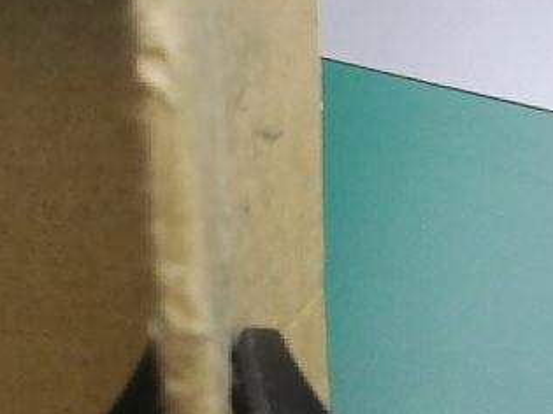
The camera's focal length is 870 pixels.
The depth of the teal-green cover @ (x=525, y=344) is 48.8 centimetres.
Of the surface at (x=337, y=325) and the surface at (x=429, y=9), nearest the camera position is the surface at (x=337, y=325).
Of the surface at (x=462, y=332) and the surface at (x=462, y=42), the more remote from the camera is the surface at (x=462, y=42).
In this image, the depth of the surface at (x=522, y=113) is roughly 56.7 centimetres.
Measured from the camera, the surface at (x=504, y=400) is 47.3 centimetres away.
